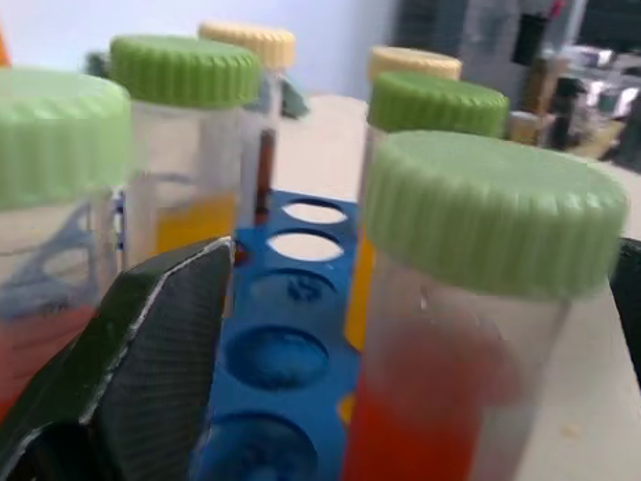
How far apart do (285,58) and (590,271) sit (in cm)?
16.4

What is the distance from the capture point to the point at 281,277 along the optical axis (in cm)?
19.3

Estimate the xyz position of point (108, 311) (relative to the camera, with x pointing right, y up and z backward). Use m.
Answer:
(-0.027, -0.009, -0.074)

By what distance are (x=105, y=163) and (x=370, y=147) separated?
76 mm

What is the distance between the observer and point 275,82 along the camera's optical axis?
0.207 m

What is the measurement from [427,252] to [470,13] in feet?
3.784

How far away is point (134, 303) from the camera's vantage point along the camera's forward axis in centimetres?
7.3

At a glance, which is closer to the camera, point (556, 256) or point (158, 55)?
point (556, 256)

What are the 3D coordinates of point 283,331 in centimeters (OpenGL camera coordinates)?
(-1.0, -2.7, -16.6)

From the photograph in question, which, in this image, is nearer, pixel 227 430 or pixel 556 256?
pixel 556 256

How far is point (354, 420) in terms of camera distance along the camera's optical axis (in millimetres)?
91

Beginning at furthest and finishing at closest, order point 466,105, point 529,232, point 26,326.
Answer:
point 466,105 > point 26,326 > point 529,232

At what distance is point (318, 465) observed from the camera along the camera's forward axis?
12.4 cm

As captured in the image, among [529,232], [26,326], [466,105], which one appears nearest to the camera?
[529,232]

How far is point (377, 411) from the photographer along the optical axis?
3.32 inches

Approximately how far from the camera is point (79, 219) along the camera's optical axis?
0.077 meters

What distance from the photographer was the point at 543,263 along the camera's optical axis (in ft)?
0.202

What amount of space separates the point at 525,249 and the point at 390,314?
0.076 ft

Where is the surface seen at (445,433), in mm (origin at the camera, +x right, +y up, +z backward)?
(18, -28, -79)

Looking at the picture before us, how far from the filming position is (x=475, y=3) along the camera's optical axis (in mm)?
1075

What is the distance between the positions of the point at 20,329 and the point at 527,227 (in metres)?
0.071

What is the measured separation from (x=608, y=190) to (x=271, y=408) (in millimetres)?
97

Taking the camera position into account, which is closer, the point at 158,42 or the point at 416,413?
the point at 416,413
